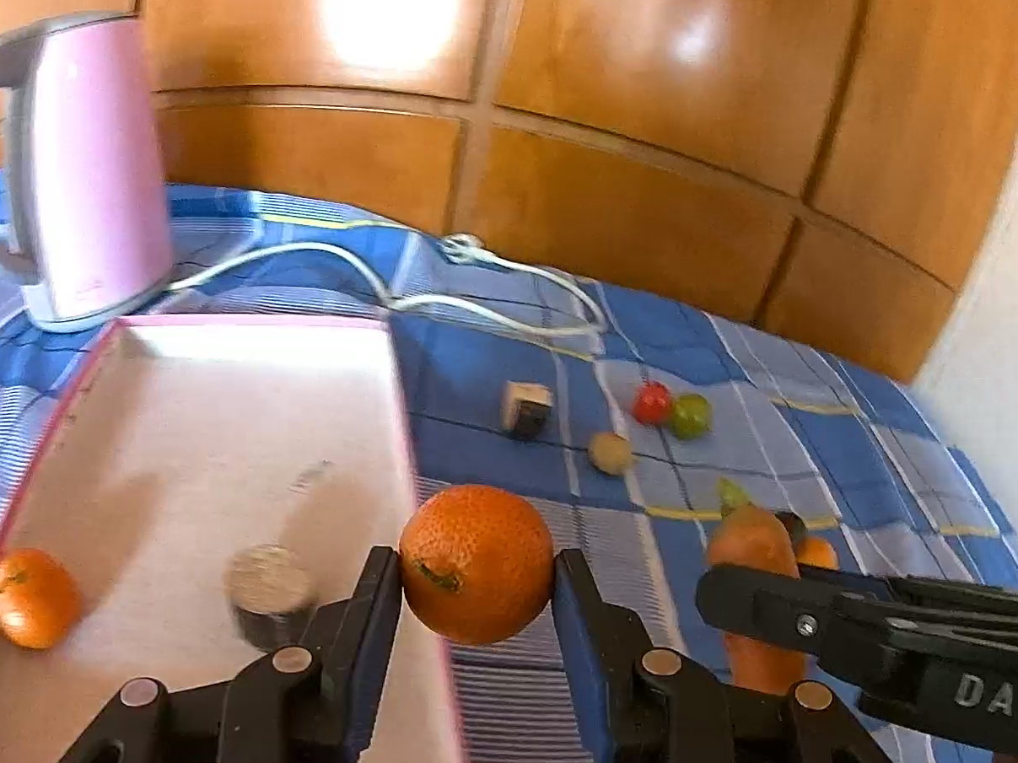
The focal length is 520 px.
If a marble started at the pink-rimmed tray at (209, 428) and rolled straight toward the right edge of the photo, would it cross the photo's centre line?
Yes.
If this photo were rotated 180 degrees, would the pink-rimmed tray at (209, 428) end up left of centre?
No.
